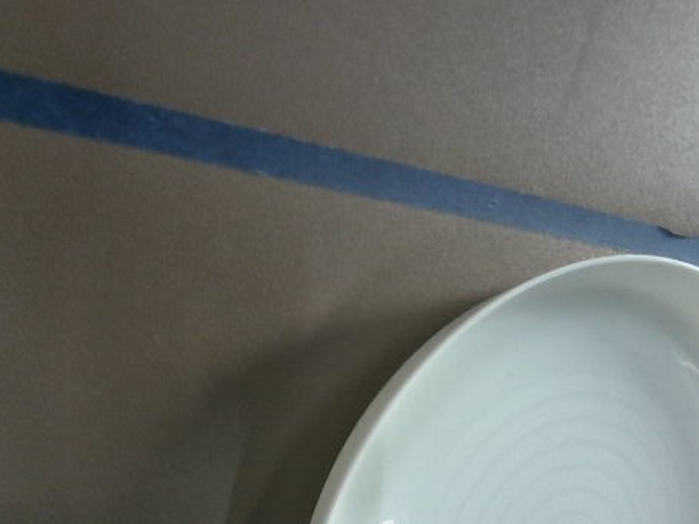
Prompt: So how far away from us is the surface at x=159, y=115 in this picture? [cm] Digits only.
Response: 16.9

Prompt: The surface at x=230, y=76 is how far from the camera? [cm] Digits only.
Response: 17.7

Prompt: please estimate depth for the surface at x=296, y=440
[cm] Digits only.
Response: 18.8

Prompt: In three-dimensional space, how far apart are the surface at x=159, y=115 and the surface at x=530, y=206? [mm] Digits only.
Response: 114

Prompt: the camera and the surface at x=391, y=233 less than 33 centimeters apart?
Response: yes

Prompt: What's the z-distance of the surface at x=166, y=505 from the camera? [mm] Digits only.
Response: 173

